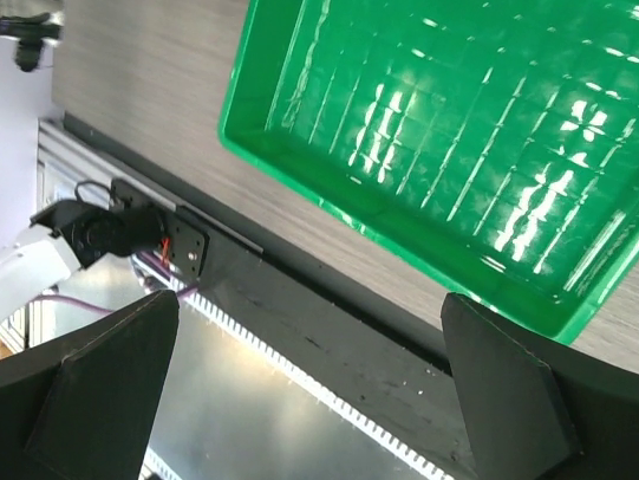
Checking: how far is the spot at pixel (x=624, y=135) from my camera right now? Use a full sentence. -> The z-distance from the camera to the spot at pixel (x=624, y=135) is 337 millimetres.
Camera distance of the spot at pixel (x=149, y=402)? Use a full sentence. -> In camera coordinates, the spot at pixel (x=149, y=402) has a depth of 123 millimetres.
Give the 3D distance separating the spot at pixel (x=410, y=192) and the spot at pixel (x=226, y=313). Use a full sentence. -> The distance separating the spot at pixel (x=410, y=192) and the spot at pixel (x=226, y=313) is roughly 310 millimetres.
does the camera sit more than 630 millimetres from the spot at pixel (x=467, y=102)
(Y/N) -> N
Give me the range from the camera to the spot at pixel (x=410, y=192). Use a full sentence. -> In this image, the depth of the spot at pixel (x=410, y=192) is roughly 436 millimetres.
